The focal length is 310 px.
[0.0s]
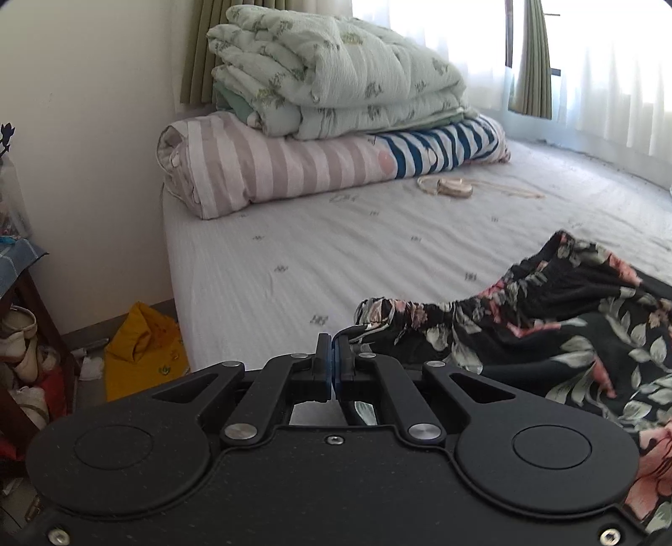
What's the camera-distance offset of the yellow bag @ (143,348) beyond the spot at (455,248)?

47.0 centimeters.

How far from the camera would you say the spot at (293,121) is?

44.4 centimeters.

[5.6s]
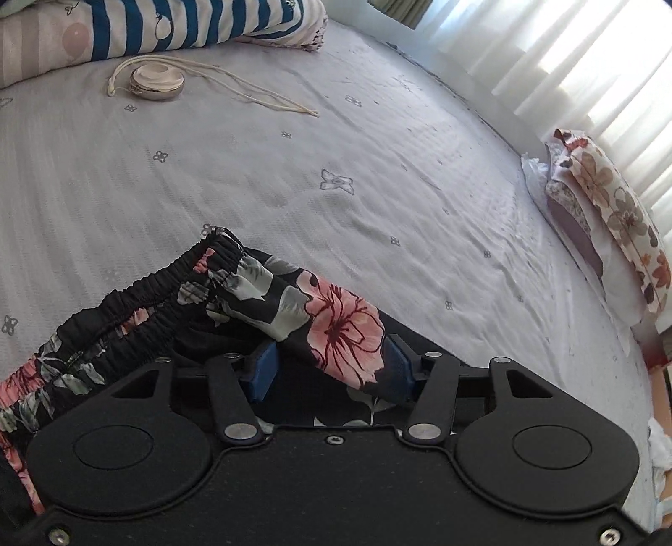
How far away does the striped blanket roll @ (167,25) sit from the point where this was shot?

27.4 centimeters.

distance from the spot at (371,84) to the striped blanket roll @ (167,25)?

46.2 centimeters.

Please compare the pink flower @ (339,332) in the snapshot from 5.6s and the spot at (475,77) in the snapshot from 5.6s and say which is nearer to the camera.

The pink flower @ (339,332) in the snapshot from 5.6s.

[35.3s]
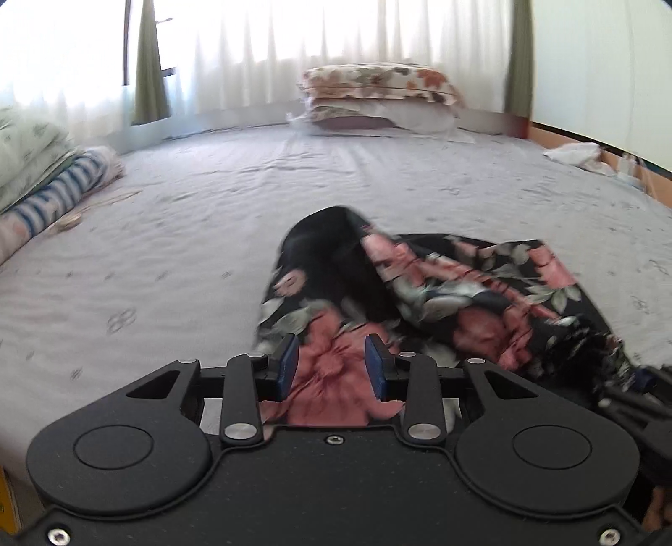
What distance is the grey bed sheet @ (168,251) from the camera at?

37.3 centimeters.

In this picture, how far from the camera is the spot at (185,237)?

41.0 centimeters.

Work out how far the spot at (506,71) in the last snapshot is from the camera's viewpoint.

148.5 centimeters.

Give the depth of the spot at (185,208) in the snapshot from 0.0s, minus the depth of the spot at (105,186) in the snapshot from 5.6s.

30.0 centimeters.

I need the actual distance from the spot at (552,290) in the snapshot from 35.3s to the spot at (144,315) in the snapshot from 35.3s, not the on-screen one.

41.8 centimeters.

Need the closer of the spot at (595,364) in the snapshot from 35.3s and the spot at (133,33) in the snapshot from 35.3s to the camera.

The spot at (595,364) in the snapshot from 35.3s.

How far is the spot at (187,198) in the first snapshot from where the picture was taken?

42.7 centimeters.

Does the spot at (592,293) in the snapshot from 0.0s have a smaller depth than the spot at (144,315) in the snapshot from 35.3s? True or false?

True.

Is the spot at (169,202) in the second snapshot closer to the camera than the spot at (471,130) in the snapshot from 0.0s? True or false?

True.

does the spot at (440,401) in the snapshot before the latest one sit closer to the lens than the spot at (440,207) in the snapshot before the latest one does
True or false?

True.

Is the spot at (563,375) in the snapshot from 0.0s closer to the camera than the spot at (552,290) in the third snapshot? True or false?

True.

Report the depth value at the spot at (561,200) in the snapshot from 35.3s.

58.5 centimeters.

